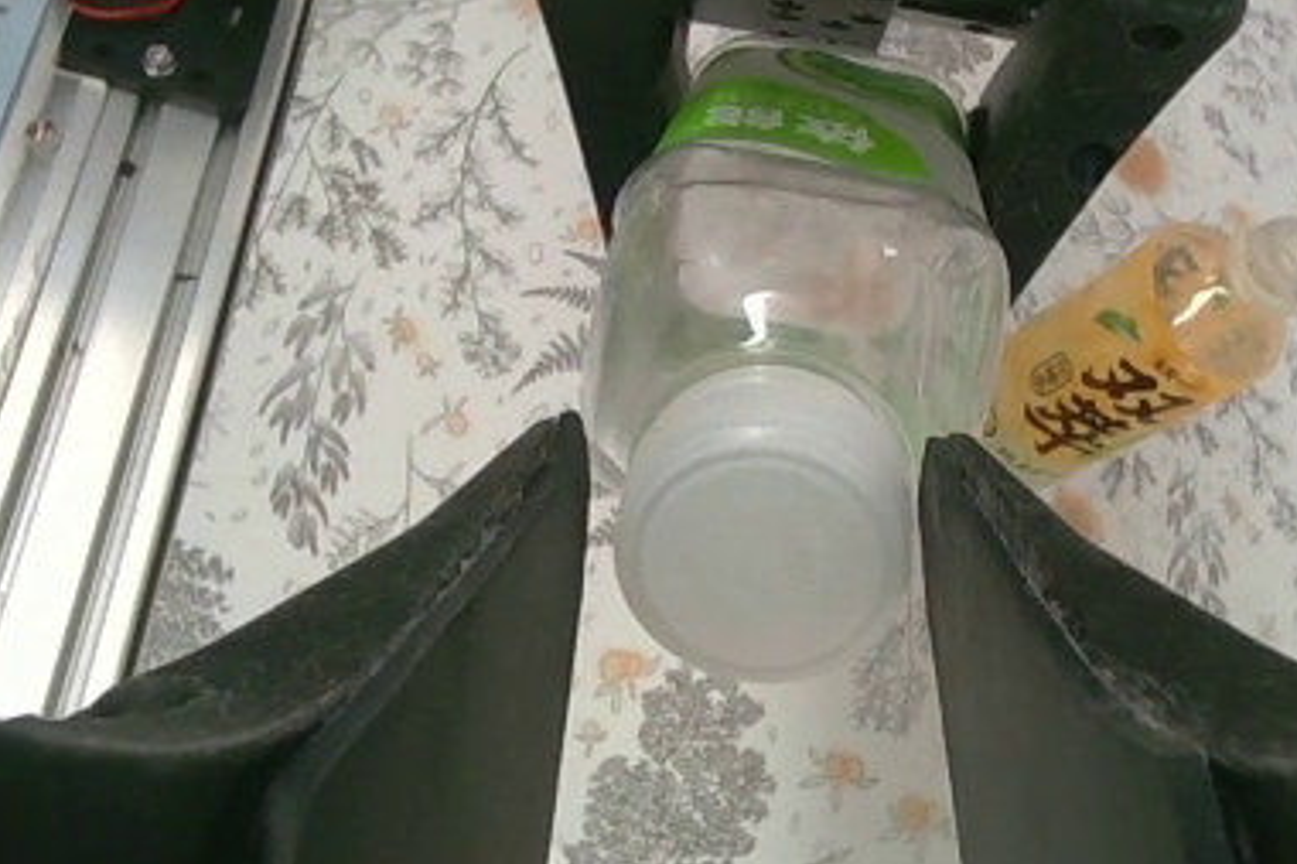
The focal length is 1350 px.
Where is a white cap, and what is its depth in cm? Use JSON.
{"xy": [766, 524], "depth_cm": 14.8}
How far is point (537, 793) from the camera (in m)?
0.12
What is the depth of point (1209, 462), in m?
0.67
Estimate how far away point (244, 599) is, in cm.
46.0
